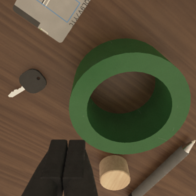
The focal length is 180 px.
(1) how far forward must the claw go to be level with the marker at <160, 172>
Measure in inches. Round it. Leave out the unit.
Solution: 4
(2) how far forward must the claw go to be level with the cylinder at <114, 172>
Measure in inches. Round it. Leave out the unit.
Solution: 3
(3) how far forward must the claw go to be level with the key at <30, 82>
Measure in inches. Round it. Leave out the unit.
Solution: 4
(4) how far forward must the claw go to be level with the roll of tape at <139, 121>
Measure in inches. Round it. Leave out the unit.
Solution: 3
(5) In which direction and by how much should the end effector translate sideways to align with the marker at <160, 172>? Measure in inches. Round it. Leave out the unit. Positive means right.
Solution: 4
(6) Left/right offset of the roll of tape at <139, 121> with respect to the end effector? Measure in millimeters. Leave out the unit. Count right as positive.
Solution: 66
